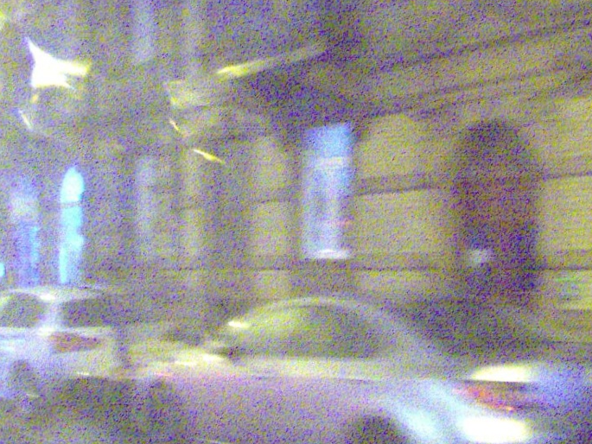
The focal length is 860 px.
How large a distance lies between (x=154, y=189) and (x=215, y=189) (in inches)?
65.0

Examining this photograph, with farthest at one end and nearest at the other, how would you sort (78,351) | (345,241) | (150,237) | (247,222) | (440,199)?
1. (150,237)
2. (247,222)
3. (345,241)
4. (440,199)
5. (78,351)

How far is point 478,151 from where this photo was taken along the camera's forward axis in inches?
456

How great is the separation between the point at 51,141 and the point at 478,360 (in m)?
16.6

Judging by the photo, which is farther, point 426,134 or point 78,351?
point 426,134

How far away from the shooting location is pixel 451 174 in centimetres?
1135

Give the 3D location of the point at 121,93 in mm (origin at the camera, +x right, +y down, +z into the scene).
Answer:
(-3349, -2446, 18103)

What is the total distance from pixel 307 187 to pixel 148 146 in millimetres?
4416

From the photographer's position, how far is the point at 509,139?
35.6ft

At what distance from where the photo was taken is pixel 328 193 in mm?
14157

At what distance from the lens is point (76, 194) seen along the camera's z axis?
68.6 ft

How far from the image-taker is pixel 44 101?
20.4 m

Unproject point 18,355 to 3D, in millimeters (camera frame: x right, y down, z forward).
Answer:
(-2893, 1395, 9774)

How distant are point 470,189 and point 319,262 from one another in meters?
2.91

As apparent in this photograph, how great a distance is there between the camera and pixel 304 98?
538 inches

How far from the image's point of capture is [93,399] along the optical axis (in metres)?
9.32

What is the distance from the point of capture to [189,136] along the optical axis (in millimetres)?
16022

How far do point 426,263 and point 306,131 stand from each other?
11.5ft

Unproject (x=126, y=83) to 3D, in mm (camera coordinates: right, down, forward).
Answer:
(-3234, -2638, 18035)

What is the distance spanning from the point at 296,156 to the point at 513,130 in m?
4.06

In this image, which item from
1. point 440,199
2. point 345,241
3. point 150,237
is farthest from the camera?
point 150,237

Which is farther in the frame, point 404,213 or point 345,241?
point 345,241

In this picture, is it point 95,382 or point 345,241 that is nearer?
point 95,382
